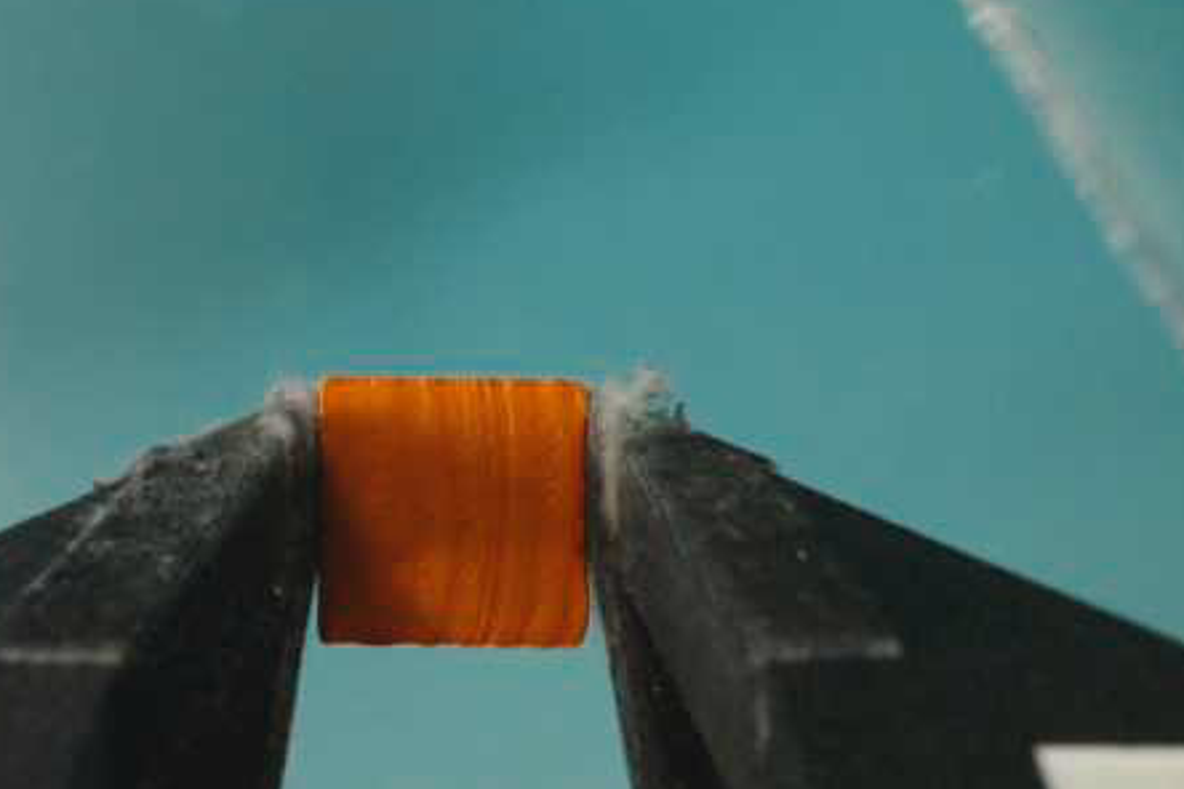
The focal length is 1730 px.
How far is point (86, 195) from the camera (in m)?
0.311
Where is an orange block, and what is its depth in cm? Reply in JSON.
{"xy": [452, 475], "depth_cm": 14.0}
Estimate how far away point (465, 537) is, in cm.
14.0
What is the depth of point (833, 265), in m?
0.307
